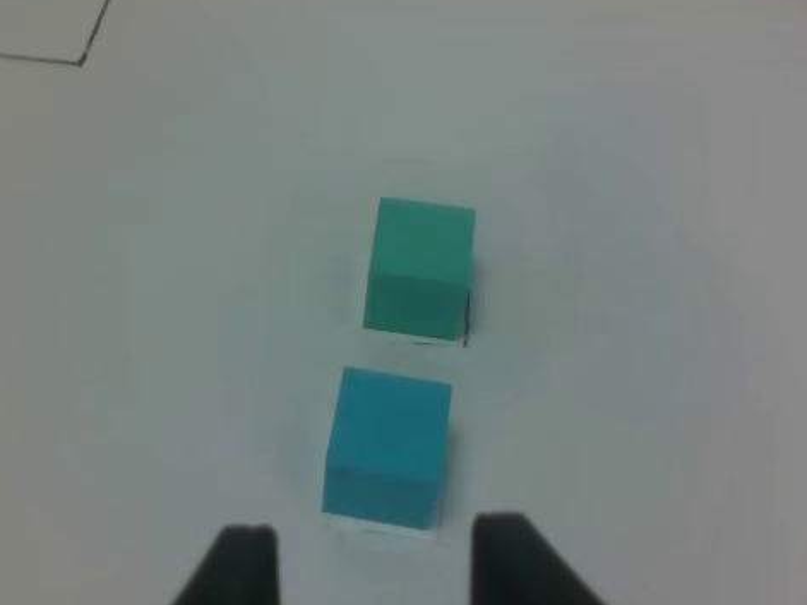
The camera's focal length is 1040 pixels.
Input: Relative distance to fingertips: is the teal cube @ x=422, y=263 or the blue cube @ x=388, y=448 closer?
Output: The blue cube.
